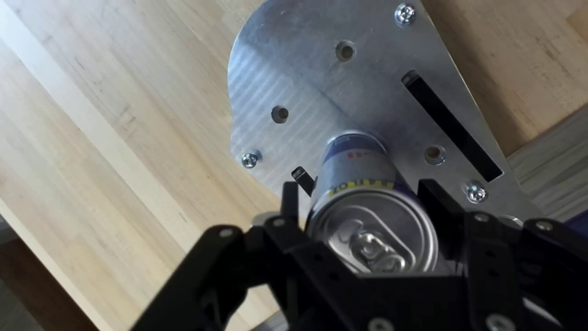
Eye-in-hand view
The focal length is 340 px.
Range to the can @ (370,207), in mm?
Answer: 135 millimeters
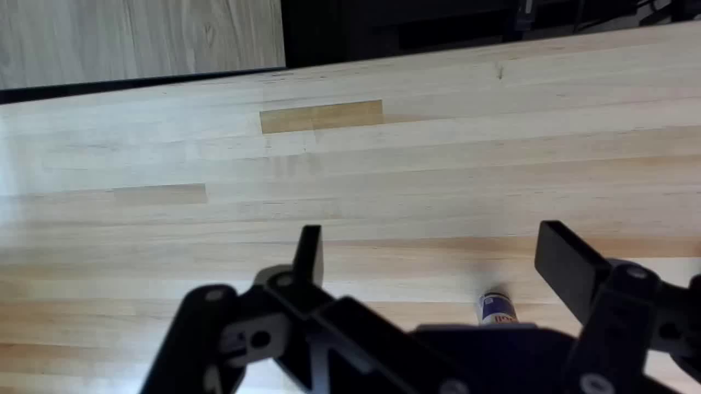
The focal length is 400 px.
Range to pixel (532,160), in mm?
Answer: 540 millimeters
